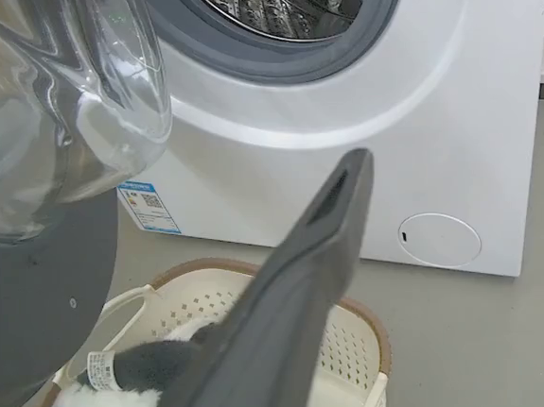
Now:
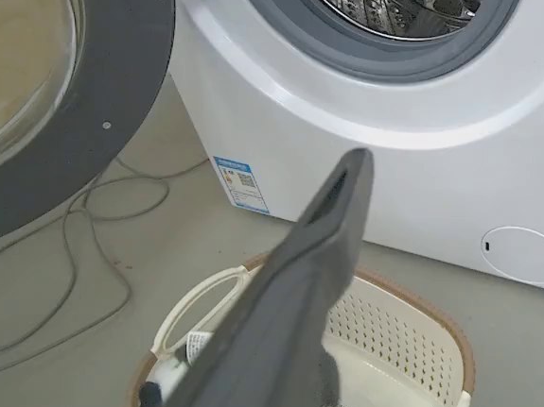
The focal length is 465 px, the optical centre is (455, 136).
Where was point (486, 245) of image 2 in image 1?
[403, 235]
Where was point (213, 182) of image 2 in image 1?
[117, 207]
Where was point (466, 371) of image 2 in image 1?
[382, 353]
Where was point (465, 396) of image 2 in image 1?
[382, 376]
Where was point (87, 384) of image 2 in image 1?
out of view
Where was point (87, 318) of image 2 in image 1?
out of view
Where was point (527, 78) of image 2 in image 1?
[418, 68]
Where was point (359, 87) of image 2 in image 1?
[258, 91]
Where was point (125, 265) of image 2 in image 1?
hidden
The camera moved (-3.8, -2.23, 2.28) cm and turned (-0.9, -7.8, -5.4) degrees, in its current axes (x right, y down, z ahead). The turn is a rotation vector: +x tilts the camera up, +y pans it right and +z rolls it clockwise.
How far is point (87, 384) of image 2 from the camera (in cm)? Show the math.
Same point in image 1: out of view, so can't triangulate
Estimated depth ≈ 58.1 cm
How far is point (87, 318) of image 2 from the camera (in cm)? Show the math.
Same point in image 1: out of view, so can't triangulate
Estimated depth ≈ 66.0 cm
